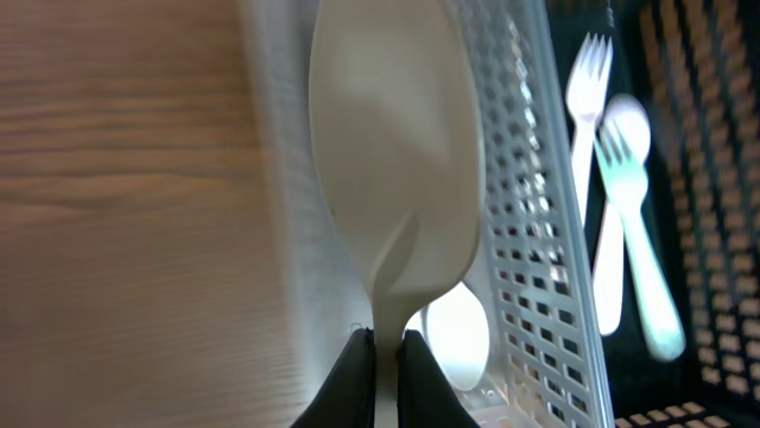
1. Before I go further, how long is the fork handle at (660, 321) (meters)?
0.104
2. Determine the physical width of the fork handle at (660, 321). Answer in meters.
0.020
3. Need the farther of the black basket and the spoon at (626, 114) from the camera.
spoon
